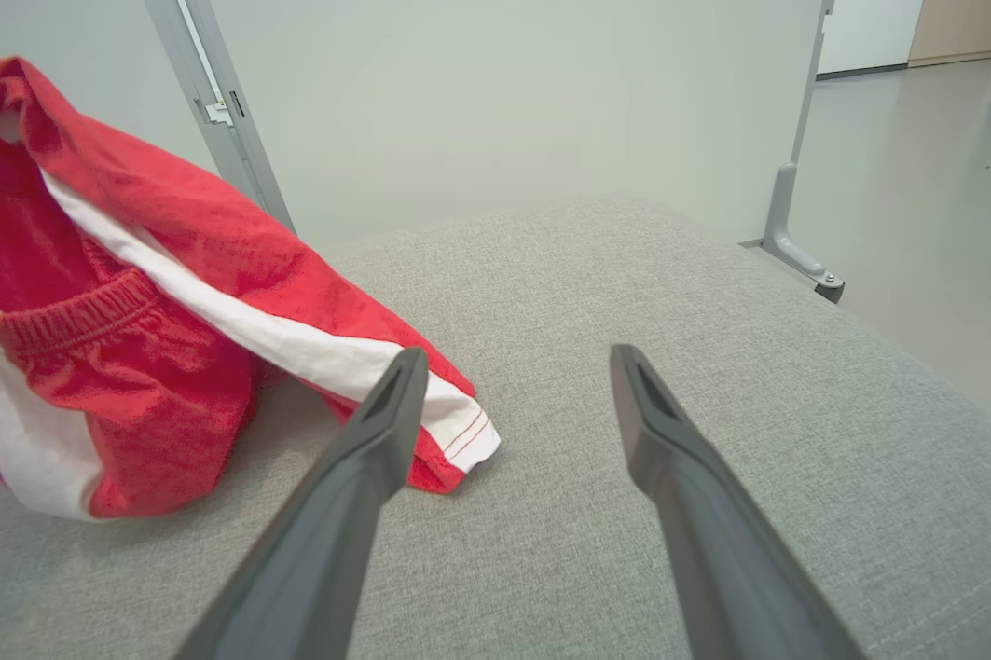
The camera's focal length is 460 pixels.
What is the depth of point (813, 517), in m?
0.201
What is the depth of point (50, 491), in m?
0.180
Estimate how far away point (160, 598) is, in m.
0.191
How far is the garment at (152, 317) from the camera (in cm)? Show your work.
True size ≈ 15.5 cm
Opposite edges: (13, 494), (247, 198)
Apparent size = √((247 - 13)² + (494 - 198)²) = 377 px
Distance from the camera = focal length · true size / apparent size = 460 · 15.5 / 377 = 18.9 cm
